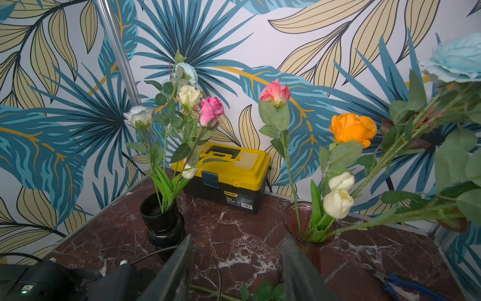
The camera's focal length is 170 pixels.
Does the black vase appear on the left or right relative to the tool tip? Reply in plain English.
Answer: I'm going with left.
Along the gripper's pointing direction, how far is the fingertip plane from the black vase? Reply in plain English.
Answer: Looks like 253 mm.
